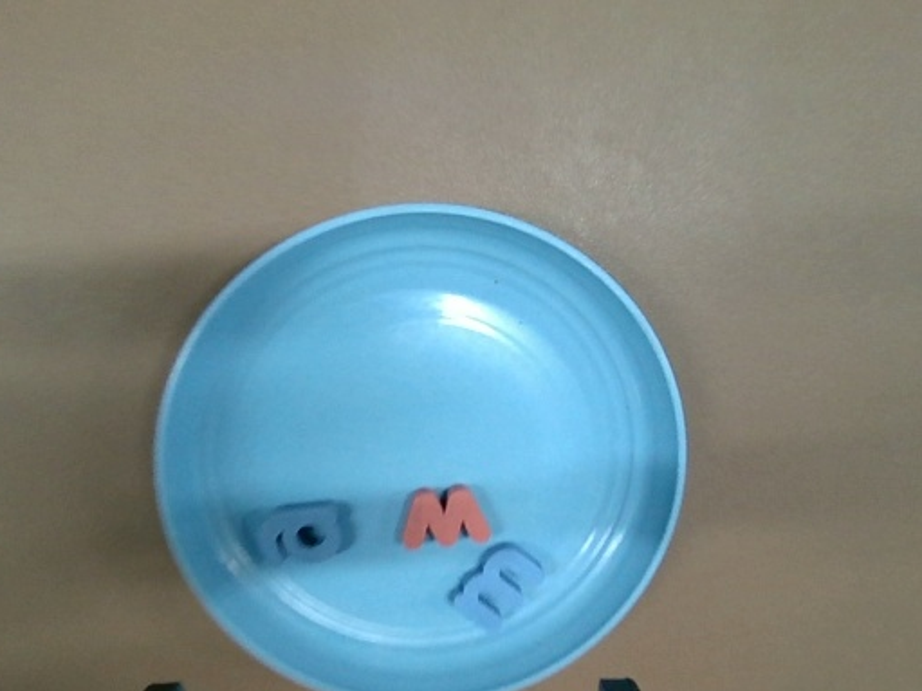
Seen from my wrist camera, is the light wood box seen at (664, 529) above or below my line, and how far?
light wood box not visible
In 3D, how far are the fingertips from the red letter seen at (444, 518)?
around 122 millimeters
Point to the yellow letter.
no yellow letter in this image
